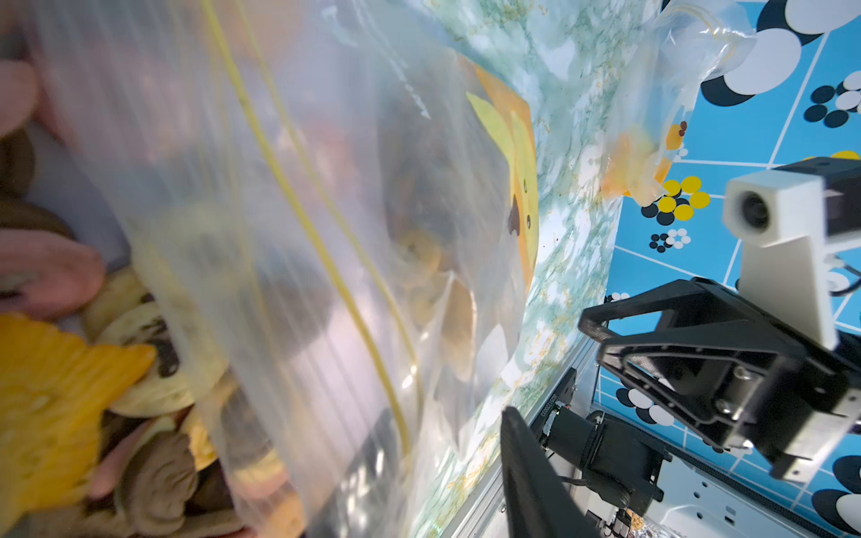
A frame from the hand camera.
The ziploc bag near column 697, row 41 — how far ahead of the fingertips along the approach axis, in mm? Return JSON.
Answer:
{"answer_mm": 313}
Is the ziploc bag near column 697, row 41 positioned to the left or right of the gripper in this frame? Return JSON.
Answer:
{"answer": "right"}
